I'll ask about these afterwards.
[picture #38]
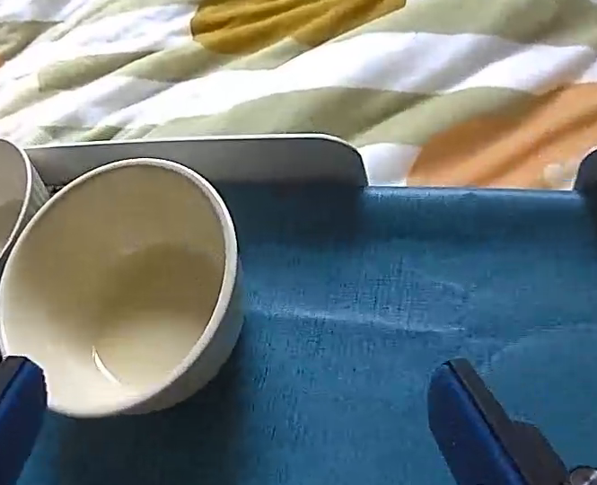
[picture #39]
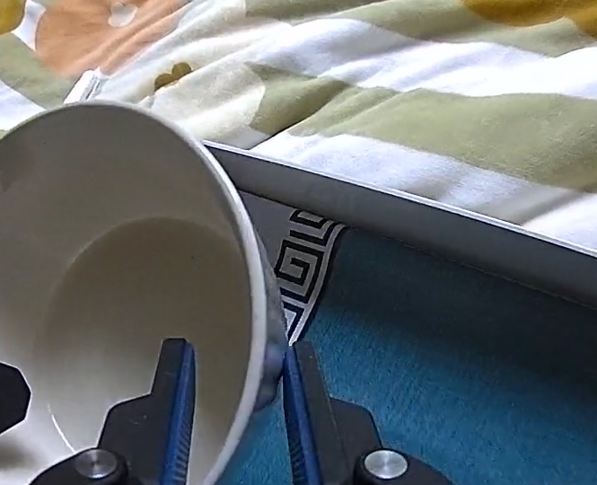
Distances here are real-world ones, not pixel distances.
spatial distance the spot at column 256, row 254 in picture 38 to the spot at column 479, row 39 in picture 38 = 14 in
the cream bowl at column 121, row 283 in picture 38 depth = 10 in
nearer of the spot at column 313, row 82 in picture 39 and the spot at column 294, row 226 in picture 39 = the spot at column 294, row 226 in picture 39
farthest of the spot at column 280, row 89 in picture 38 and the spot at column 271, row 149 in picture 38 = the spot at column 280, row 89 in picture 38
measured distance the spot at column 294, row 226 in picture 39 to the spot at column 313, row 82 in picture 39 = 12 in
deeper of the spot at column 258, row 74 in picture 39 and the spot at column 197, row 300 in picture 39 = the spot at column 258, row 74 in picture 39
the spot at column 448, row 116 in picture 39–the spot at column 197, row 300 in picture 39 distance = 13 in
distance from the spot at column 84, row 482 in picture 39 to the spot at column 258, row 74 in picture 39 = 19 in
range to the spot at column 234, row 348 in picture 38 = 10 in
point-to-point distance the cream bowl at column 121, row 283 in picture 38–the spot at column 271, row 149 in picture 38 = 4 in
